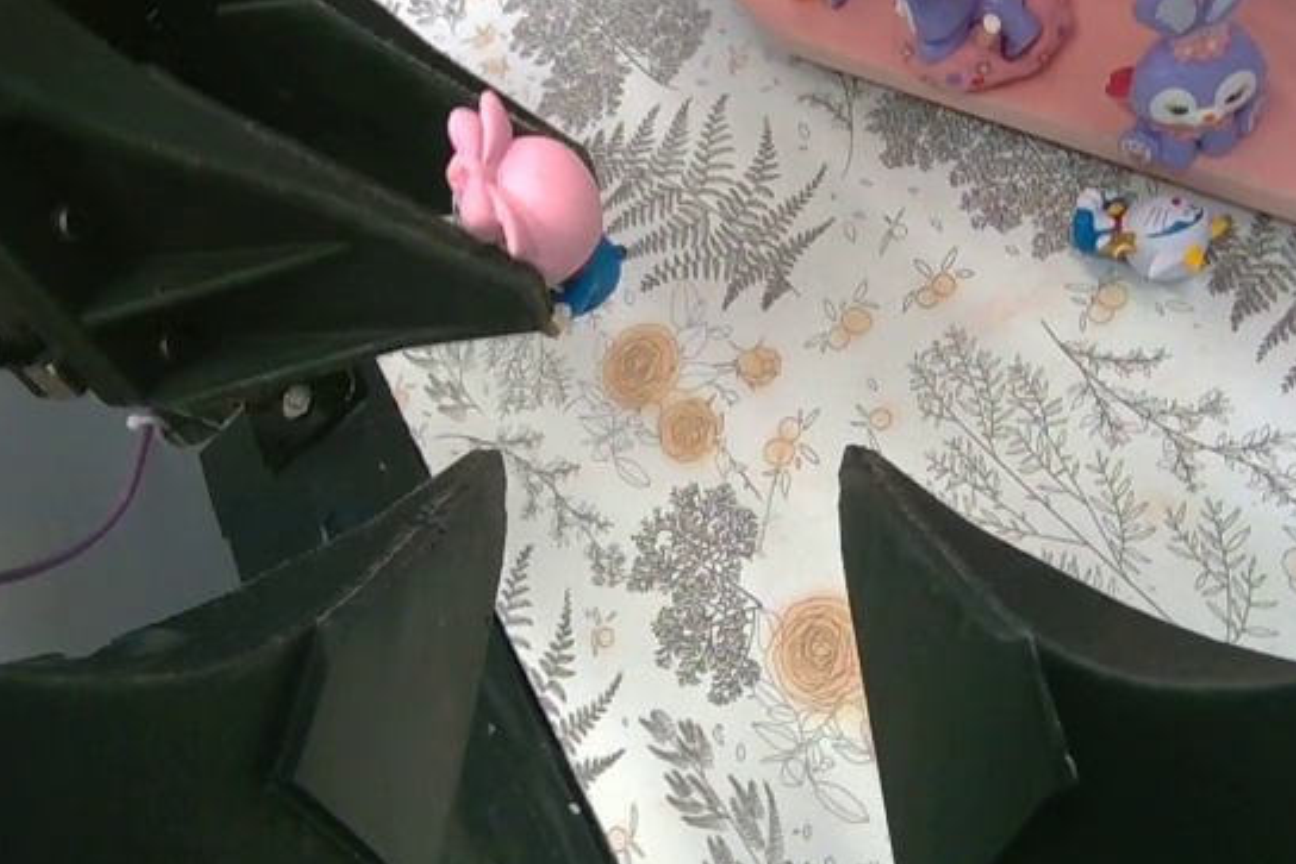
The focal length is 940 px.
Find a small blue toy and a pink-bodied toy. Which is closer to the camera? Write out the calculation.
Small blue toy: at (1163, 234), depth ≈ 30.6 cm
Pink-bodied toy: at (522, 191), depth ≈ 16.3 cm
Depths: 16.3 < 30.6
Closer: pink-bodied toy
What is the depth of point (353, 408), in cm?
49.0
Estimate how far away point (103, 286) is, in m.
0.162
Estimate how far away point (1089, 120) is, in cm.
33.1
